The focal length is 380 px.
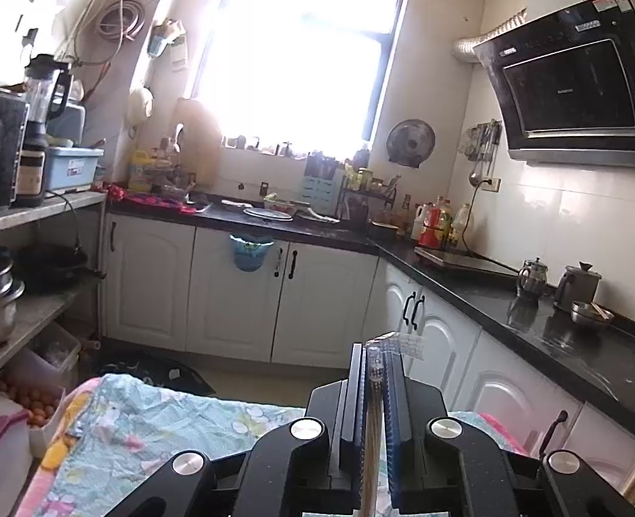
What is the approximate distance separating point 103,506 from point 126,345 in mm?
1434

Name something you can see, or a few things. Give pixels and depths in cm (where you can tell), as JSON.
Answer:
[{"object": "light blue patterned cloth", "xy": [137, 435], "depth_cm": 47.3}, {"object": "black counter", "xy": [553, 331]}]

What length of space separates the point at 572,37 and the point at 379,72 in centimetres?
139.2

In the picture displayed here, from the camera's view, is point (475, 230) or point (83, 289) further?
point (475, 230)

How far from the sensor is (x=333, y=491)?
0.063 meters

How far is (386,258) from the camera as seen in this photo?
1590 millimetres

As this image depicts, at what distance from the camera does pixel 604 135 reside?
0.980 m

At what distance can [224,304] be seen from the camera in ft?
5.365

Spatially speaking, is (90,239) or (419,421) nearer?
(419,421)

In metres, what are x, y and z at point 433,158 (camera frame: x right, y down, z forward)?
(0.696, -0.618, 2.175)

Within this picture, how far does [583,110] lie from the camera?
1.028 metres

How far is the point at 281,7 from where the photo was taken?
1.977m

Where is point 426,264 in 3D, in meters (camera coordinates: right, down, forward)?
(0.404, 0.023, 1.368)

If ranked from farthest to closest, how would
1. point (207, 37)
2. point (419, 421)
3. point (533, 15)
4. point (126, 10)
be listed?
point (207, 37) → point (126, 10) → point (533, 15) → point (419, 421)

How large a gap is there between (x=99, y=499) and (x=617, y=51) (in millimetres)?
1561

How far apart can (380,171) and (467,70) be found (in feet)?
3.065

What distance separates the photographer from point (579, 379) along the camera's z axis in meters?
0.541

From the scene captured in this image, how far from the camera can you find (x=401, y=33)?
80.04 inches
